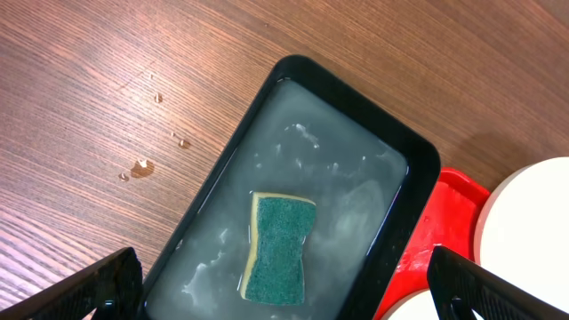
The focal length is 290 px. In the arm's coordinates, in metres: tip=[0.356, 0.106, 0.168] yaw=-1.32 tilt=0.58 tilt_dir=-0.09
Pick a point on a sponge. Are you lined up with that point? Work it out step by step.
Sponge: pixel (283, 213)
Going straight down, the gripper lands at: (241, 211)
Offset right in the picture ≈ 0.034 m
Offset up in the picture ≈ 0.001 m
Picture right, in the arm's axes = (cos(yaw), sin(yaw)) = (cos(-1.32), sin(-1.32)) = (0.248, -0.969)
Picture up, in the arm's axes = (-sin(yaw), cos(yaw)) = (0.969, 0.248)
Move = offset right · picture right + offset up · picture up = 0.034 · (0.248, -0.969) + 0.001 · (0.969, 0.248) = (0.009, -0.033) m
Goal = tip + move = (0.356, 0.106) + (0.009, -0.033) = (0.365, 0.073) m
Length of the move = √(0.009² + (-0.033)²) = 0.034 m
Lined up (within 0.02 m)? 0.034 ≥ 0.02, so no
